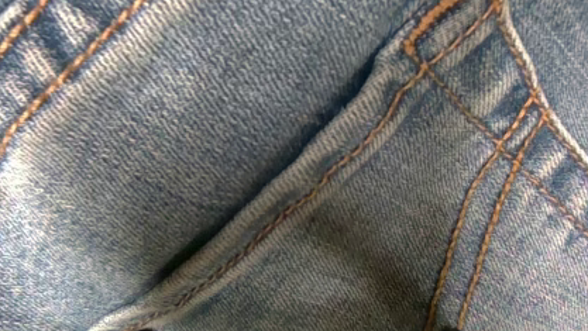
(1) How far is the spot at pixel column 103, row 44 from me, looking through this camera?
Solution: Depth: 3.4 inches.
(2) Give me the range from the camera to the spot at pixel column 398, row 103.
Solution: The spot at pixel column 398, row 103 sits about 3.9 inches away.
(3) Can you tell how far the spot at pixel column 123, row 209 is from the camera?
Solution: The spot at pixel column 123, row 209 sits about 3.8 inches away.
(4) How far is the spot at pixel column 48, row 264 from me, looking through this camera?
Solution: Somewhere near 3.7 inches.
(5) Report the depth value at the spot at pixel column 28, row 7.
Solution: It's 3.3 inches away.
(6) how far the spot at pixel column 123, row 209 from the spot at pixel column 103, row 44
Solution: Estimated: 1.3 inches.
